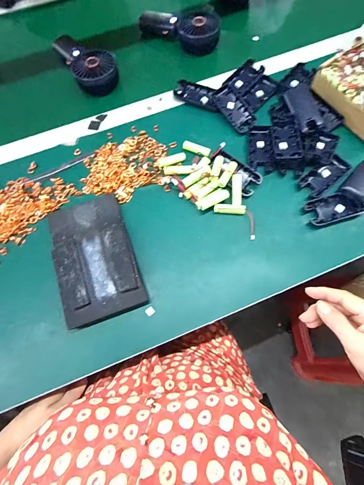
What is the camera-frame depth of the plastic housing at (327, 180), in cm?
43.8
